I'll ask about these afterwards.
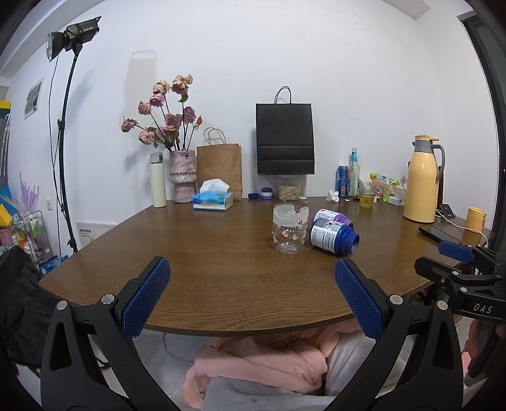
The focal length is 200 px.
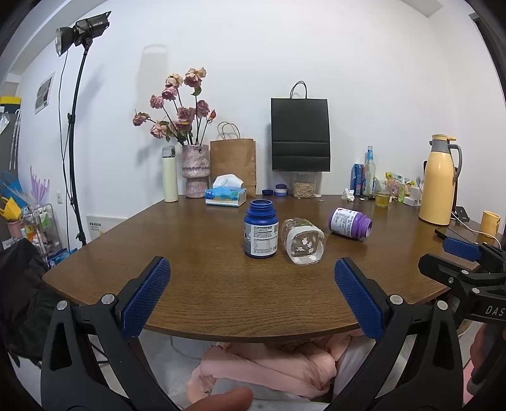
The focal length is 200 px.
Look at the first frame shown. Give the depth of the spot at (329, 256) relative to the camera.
approx. 35.5 cm
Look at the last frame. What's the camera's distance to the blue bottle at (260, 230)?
approx. 32.5 cm
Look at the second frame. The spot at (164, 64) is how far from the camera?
approx. 79.0 cm
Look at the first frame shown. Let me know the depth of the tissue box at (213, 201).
approx. 70.3 cm
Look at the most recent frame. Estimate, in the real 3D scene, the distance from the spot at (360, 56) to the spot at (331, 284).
approx. 117.4 cm
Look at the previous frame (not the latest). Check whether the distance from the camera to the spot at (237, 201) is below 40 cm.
no
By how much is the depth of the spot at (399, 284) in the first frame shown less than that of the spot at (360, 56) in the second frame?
52.0 cm
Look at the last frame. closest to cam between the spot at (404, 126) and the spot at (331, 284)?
the spot at (331, 284)
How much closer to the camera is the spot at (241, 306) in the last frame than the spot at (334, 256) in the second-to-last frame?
13.3 cm
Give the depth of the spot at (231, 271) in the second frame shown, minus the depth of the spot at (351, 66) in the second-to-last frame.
-52.6 cm
